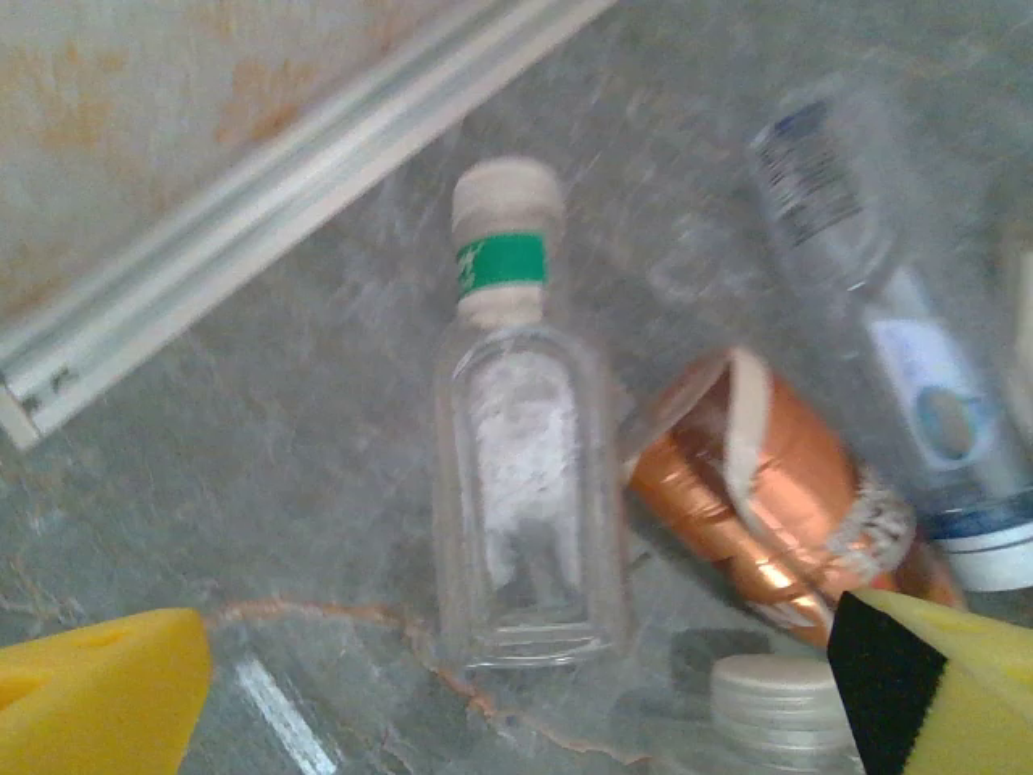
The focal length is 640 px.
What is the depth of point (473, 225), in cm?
21.4
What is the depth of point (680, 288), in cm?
25.6
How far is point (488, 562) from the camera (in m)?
0.183
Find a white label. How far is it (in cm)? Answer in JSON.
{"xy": [948, 412], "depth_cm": 20.2}
